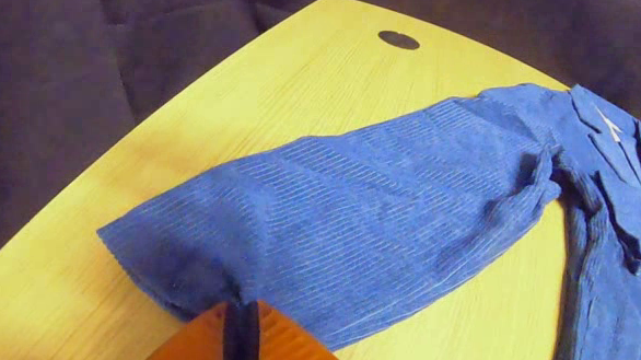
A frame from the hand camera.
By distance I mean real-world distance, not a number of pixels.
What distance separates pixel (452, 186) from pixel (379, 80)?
15.6 cm
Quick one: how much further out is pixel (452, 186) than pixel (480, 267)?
3.3 cm
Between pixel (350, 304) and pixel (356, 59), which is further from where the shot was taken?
Pixel (356, 59)
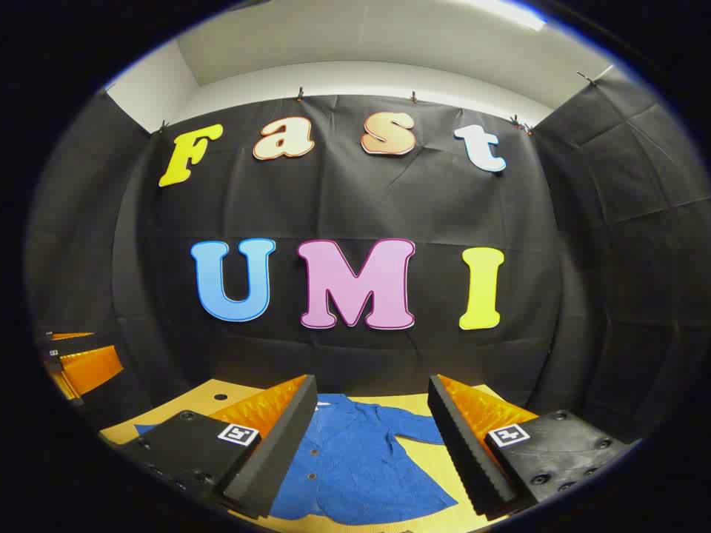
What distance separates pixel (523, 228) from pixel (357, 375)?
88.6 cm
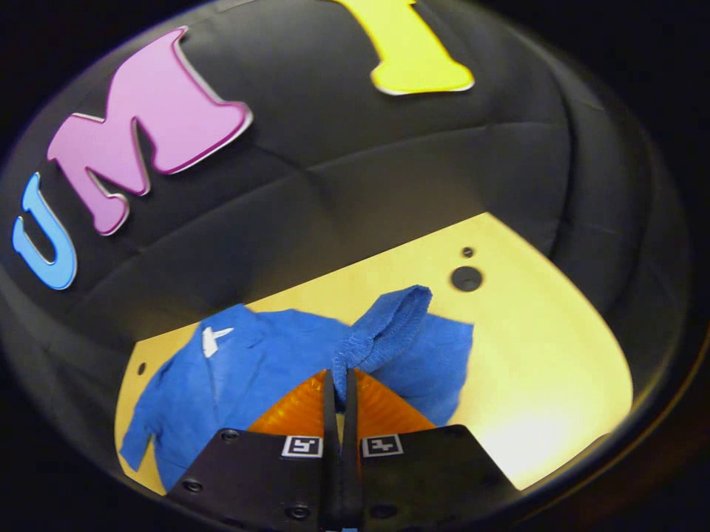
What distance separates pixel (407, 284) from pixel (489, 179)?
28.4 cm
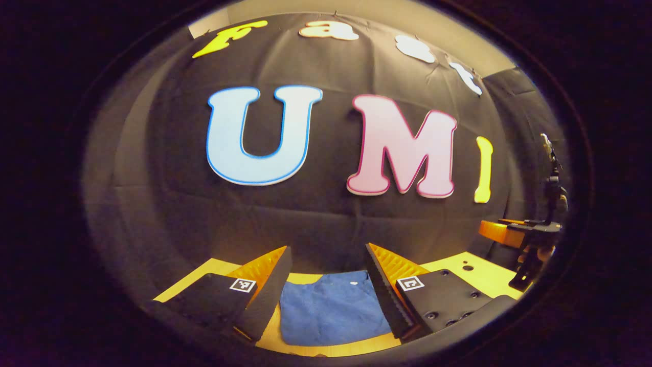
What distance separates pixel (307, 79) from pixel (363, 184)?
36.5 cm
